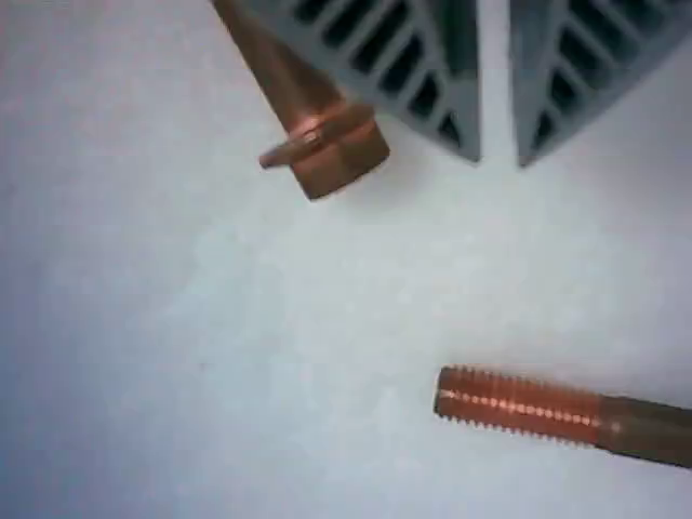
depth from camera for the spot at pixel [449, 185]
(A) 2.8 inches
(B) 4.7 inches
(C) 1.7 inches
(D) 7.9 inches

(D)

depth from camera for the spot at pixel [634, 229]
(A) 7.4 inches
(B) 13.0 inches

(A)

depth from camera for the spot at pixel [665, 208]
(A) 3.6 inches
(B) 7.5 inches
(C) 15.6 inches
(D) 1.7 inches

(B)

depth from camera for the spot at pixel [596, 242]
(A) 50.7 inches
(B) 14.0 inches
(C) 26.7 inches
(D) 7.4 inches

(D)

